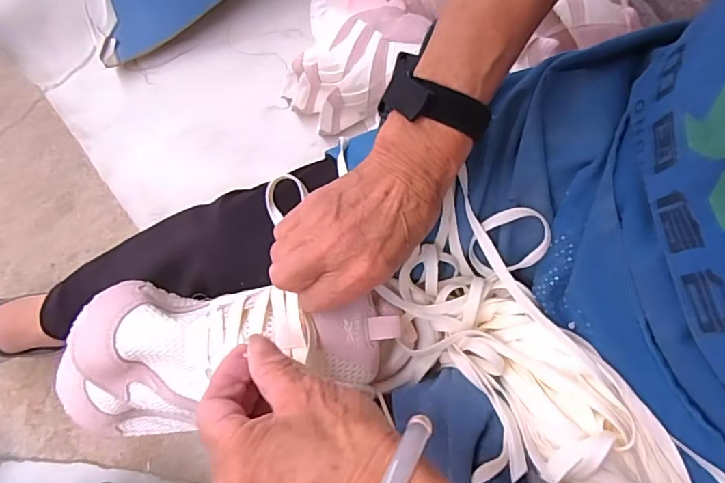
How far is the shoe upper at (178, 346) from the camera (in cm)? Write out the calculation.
Edges: (62, 356), (380, 367)
True span: about 22.6 cm
Span in pixels = sqrt((380 - 62)^2 + (367 - 356)^2) = 318 px
Focal length: about 510 px
Distance = focal length * true span / span in pixels = 510 * 22.6 / 318 = 36.2 cm
